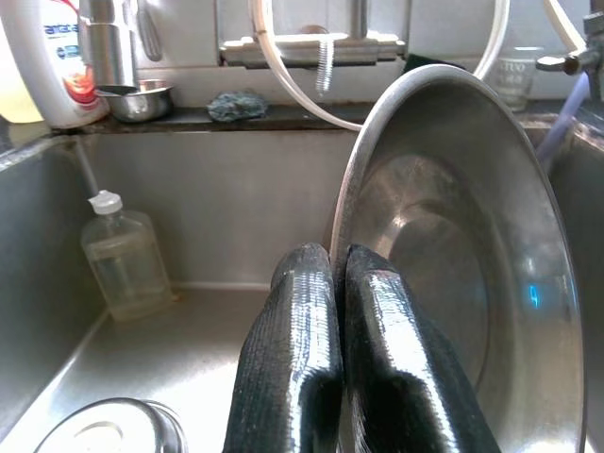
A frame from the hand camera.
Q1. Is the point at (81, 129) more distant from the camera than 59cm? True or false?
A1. False

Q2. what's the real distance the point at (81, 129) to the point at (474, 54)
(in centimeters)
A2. Roughly 44.2cm in a straight line.

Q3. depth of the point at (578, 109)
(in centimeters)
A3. Roughly 35.1cm from the viewpoint.

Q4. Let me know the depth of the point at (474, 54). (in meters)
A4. 0.389m.

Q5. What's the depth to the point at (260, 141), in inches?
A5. That's 16.4in.

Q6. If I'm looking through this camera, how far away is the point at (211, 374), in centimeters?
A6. 41.2cm from the camera.

